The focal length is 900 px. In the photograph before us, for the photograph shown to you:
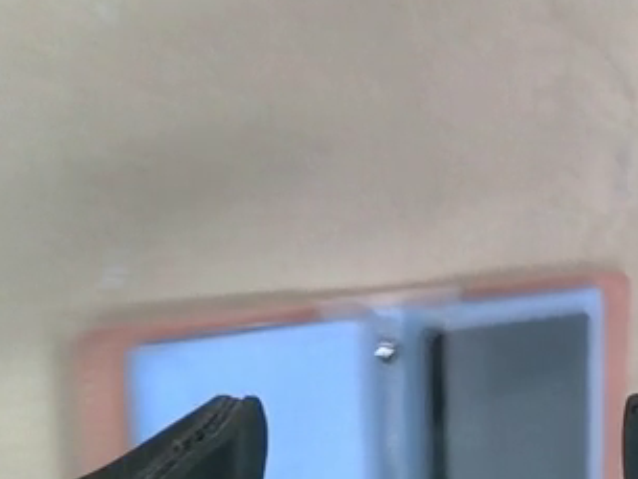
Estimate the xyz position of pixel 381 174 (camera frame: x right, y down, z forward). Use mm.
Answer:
(17, -17, 238)

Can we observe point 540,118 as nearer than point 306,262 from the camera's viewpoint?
No

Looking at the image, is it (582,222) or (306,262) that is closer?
(306,262)

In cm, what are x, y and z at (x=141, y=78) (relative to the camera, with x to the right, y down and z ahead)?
(-3.9, -3.6, 21.4)

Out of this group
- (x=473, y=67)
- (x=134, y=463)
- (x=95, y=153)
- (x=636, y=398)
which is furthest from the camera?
(x=473, y=67)

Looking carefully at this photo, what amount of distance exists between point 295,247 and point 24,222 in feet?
0.202

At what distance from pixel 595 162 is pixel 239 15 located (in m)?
0.112

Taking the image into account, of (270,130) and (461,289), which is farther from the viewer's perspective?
(461,289)

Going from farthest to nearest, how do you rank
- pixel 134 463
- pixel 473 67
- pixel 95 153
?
1. pixel 473 67
2. pixel 95 153
3. pixel 134 463

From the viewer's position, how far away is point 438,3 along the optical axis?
0.239m

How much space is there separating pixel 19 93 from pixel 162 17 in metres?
0.035

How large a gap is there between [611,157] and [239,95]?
115 mm

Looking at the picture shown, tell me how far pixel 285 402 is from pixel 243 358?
15 millimetres

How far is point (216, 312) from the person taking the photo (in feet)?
0.740

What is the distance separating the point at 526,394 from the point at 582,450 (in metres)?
0.029

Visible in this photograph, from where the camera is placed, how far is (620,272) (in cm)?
26.9

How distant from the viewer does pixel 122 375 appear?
0.717 ft

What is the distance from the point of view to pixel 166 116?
217 mm

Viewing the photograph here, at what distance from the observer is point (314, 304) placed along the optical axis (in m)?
0.234

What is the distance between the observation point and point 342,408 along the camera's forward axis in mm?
228

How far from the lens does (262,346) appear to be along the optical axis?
22.2 cm

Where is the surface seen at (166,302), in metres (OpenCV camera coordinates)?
(-0.035, 0.015, 0.221)

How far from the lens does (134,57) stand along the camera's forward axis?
0.701 ft
